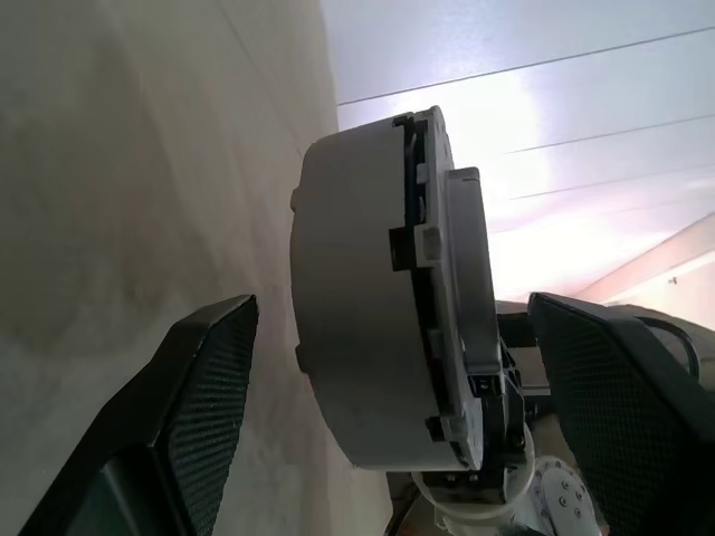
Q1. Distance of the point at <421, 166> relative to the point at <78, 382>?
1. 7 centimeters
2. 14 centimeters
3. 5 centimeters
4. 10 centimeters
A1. 4

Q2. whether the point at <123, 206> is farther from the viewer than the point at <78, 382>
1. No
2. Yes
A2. 2

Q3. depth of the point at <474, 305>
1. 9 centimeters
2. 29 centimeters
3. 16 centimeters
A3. 1

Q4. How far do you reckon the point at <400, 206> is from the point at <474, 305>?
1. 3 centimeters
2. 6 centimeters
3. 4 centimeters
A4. 1

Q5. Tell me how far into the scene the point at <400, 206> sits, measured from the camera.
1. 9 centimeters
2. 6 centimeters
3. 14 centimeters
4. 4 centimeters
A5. 1

